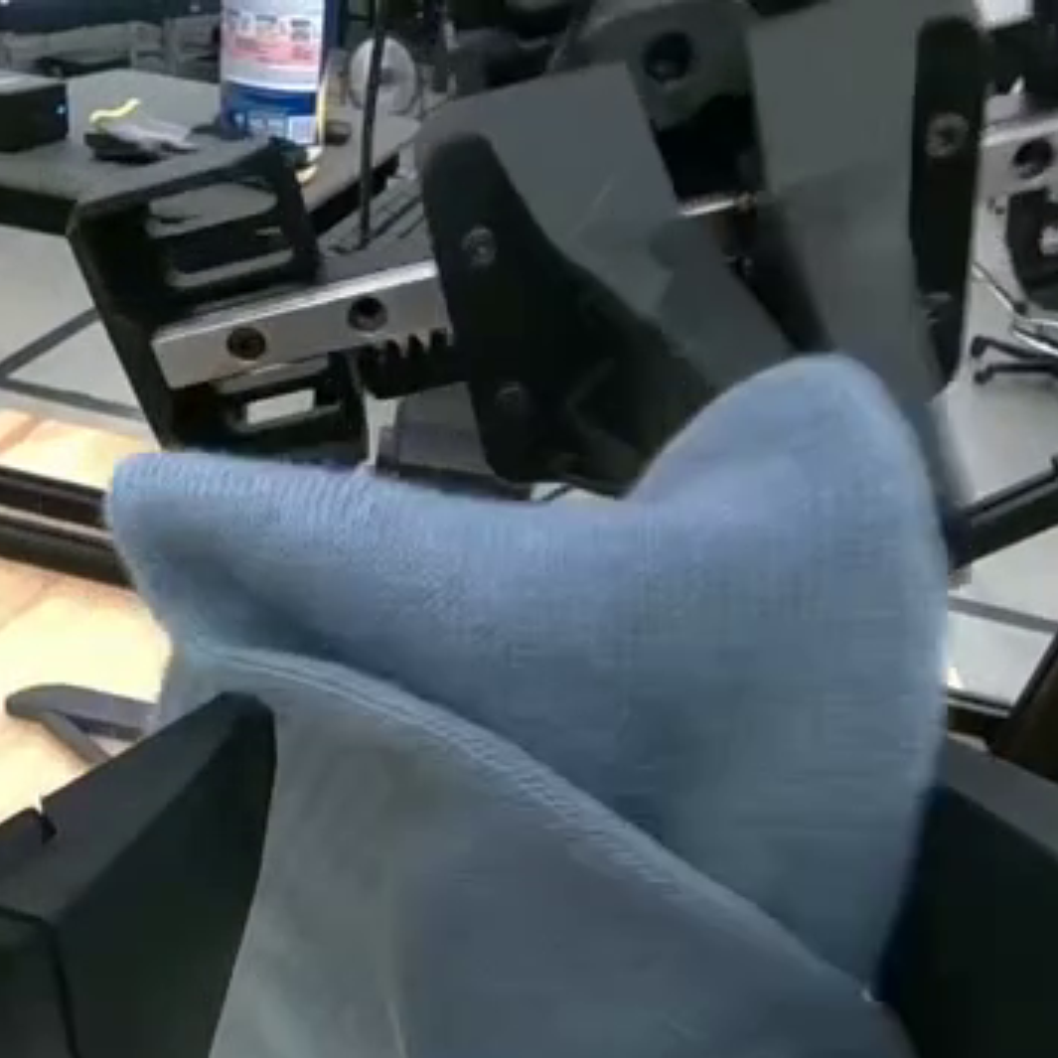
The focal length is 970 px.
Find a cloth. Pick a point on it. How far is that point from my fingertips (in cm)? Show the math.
Where the fingertips would meet: pixel (520, 715), depth: about 11.0 cm
Cloth: pixel (603, 645), depth: about 8.2 cm
Forward = object depth - fingertip depth = 8.2 - 11.0 = -2.8 cm
Right of the fingertips: about 0.4 cm
Down from the fingertips: about -1.1 cm
Distance = sqrt(forward^2 + right^2 + down^2) = sqrt((-2.8)^2 + 0.4^2 + (-1.1)^2) = 3.0 cm
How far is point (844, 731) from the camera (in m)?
0.079
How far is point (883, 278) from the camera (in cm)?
11.1
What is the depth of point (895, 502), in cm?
7.8
